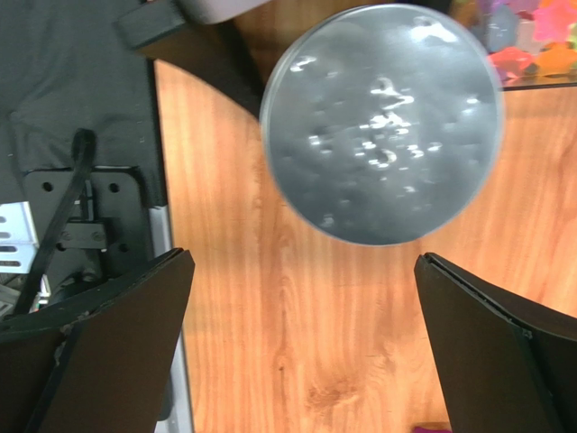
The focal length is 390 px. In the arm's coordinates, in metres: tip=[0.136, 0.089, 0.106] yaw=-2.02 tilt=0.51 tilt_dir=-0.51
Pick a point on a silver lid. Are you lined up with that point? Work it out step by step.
Silver lid: pixel (382, 112)
Spot straight below the gripper: (298, 183)
Offset right in the picture: about 0.028 m
Offset up in the picture: about 0.055 m
Picture right, in the arm's axes = (cos(yaw), sin(yaw)) = (cos(-2.02), sin(-2.02)) = (-0.434, -0.901)
Picture up, in the arm's axes = (-sin(yaw), cos(yaw)) = (0.901, -0.434)
Move = offset right * picture right + offset up * picture up = 0.028 * (-0.434, -0.901) + 0.055 * (0.901, -0.434) = (0.037, -0.049) m
Goal = tip + move = (0.136, 0.089) + (0.037, -0.049) = (0.173, 0.040) m
Length of the move = sqrt(0.037^2 + (-0.049)^2) = 0.061 m
Lined up (within 0.02 m)? 0.061 >= 0.02, so no
